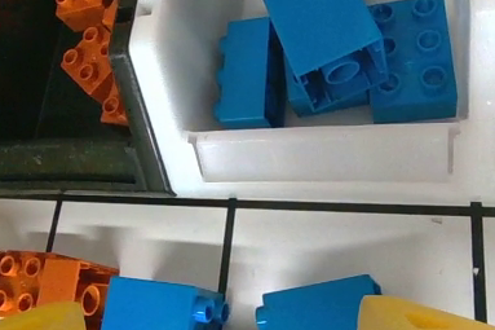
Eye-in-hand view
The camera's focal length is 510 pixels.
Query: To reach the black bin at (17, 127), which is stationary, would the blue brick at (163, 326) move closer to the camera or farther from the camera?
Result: farther
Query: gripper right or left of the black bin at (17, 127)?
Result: right
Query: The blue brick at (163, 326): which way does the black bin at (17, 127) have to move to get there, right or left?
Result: right
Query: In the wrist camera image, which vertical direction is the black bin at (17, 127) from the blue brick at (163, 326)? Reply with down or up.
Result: up
